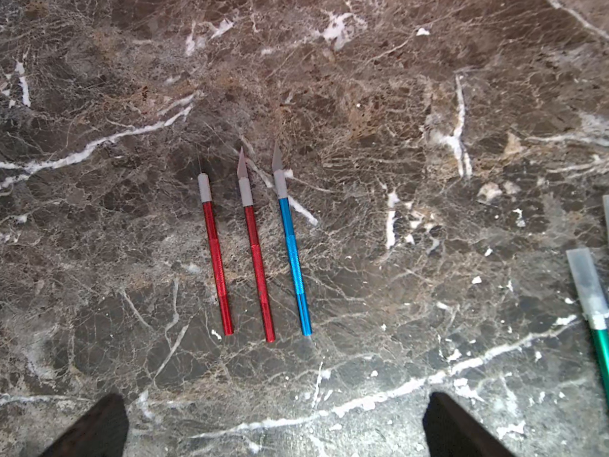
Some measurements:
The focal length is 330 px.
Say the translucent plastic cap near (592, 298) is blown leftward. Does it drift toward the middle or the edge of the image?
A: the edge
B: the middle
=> B
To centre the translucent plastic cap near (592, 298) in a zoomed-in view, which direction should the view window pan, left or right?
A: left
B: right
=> B
